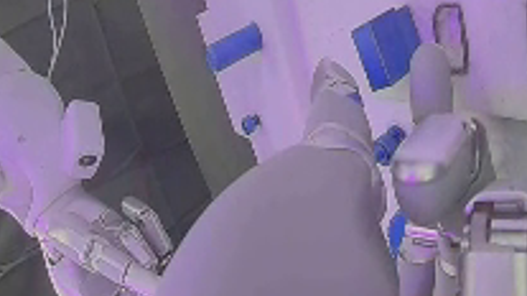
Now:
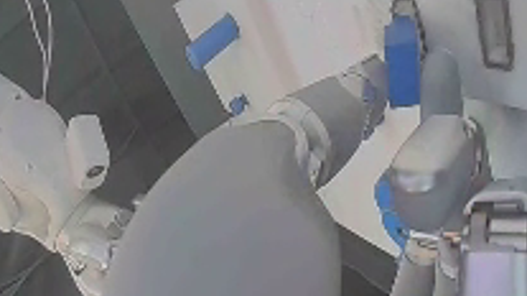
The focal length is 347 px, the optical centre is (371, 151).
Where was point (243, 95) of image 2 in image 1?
[256, 114]
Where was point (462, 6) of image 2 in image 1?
[512, 12]
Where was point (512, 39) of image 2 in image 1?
out of view
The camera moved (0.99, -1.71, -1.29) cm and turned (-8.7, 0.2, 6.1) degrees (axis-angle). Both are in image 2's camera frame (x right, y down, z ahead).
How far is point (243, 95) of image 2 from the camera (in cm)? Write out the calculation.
Same point in image 1: (256, 114)
Lens distortion: too large to triangulate
Estimated depth ≈ 28.1 cm
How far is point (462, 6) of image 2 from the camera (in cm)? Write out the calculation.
Same point in image 1: (512, 12)
Lens distortion: too large to triangulate
Estimated depth ≈ 11.1 cm
